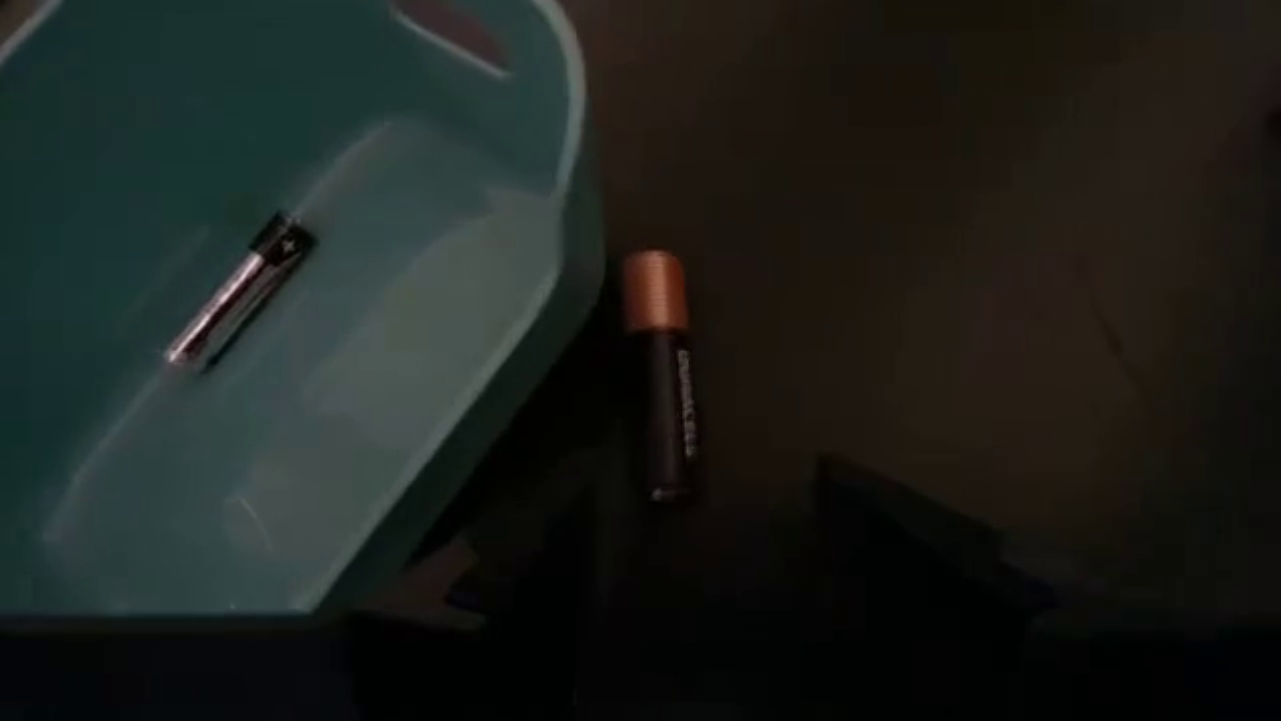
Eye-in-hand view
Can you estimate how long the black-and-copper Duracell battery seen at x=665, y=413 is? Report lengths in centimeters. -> about 5.2 cm
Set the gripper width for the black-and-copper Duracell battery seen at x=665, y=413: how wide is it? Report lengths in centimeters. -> about 1.2 cm
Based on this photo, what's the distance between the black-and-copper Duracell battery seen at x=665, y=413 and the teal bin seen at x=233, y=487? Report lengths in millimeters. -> about 100 mm
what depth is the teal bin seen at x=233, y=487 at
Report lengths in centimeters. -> about 14.6 cm
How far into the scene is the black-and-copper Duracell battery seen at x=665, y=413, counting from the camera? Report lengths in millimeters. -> about 131 mm
